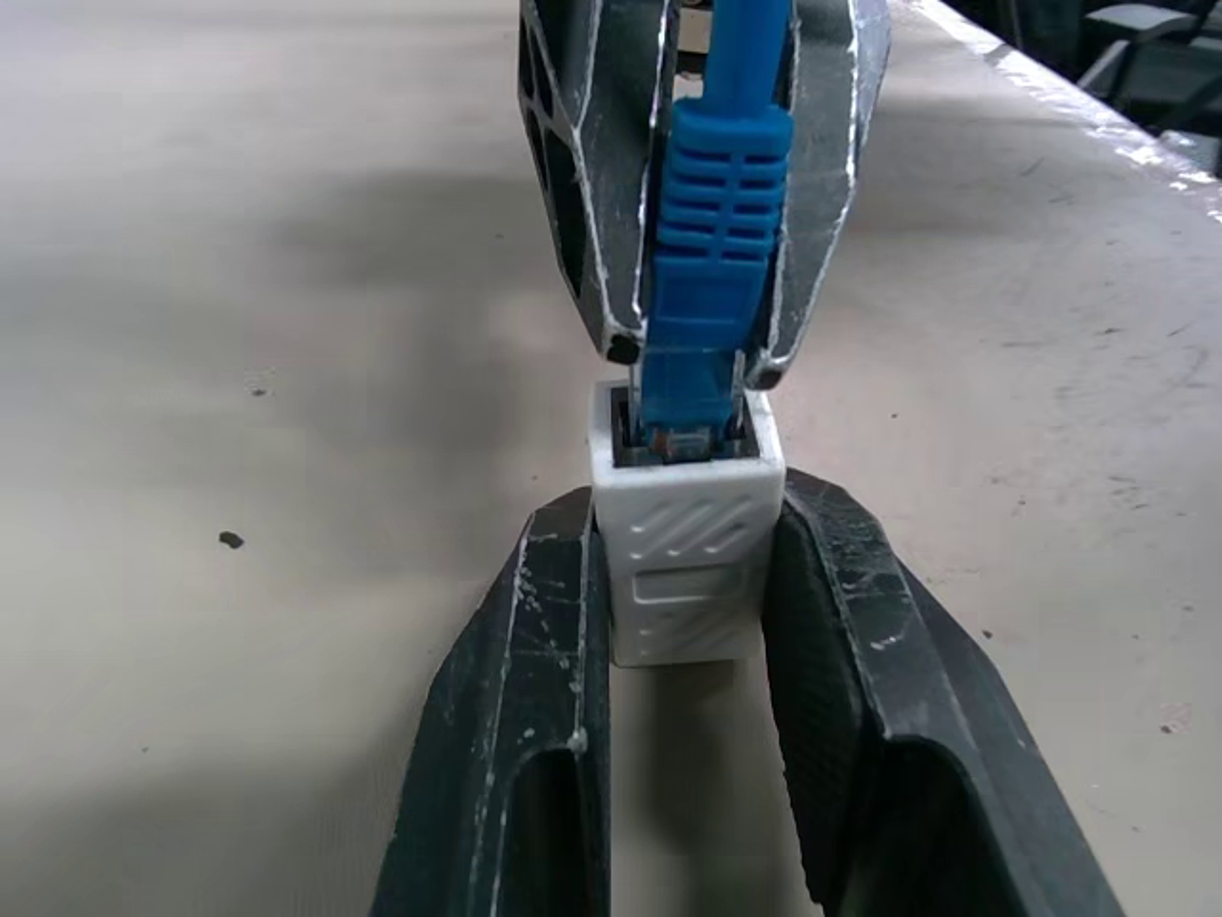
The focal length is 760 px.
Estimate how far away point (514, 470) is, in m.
0.12
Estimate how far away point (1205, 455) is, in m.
0.13
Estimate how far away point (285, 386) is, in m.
0.13
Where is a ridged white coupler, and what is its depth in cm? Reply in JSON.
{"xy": [684, 554], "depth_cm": 8.5}
